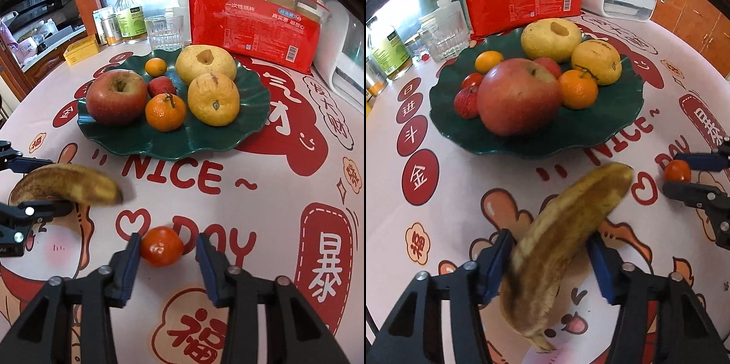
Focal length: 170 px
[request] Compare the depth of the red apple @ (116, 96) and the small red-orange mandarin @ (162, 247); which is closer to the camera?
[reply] the small red-orange mandarin
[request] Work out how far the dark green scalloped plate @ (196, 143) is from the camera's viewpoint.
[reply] 14.7 centimeters
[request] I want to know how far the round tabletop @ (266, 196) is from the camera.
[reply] 14.1 centimeters
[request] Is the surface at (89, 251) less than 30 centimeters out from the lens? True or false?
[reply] true
